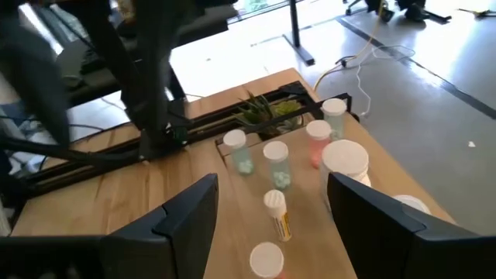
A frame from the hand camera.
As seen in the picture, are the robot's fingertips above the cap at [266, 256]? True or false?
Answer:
True.
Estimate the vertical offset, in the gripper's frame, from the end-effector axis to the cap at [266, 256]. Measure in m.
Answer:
Move the gripper 0.097 m down.
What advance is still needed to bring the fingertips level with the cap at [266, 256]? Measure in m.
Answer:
About 0.055 m, forward only.
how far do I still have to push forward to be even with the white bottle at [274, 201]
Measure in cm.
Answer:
About 8.8 cm along the axis.
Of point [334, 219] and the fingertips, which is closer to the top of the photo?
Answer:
The fingertips are closer to the top edge than point [334, 219].
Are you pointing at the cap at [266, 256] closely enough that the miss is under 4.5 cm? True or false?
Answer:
false
